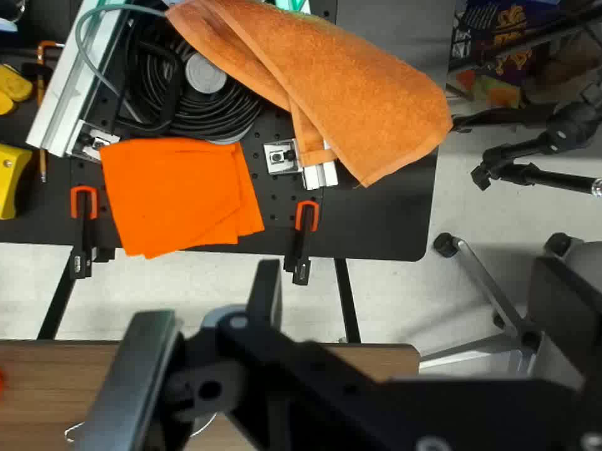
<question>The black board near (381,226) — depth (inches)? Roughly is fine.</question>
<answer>24</answer>
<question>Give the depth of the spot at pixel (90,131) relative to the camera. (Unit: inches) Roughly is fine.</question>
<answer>21</answer>
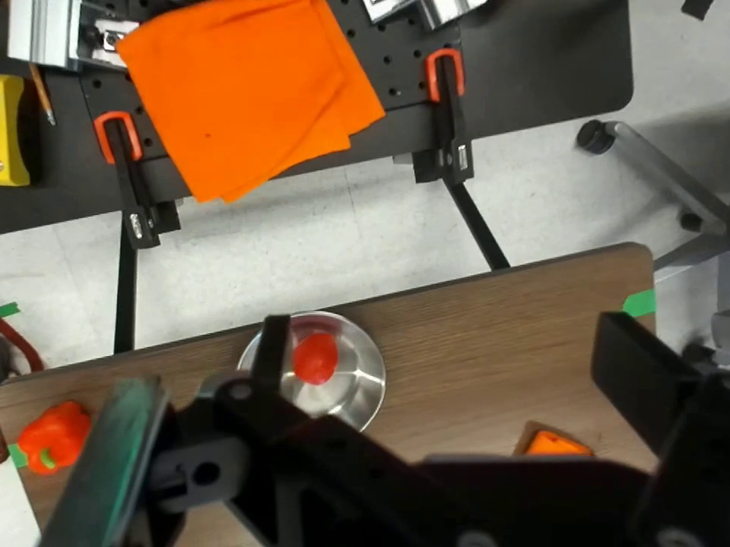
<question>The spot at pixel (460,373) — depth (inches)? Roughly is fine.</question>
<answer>22</answer>
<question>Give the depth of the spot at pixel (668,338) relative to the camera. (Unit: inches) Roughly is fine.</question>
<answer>52</answer>
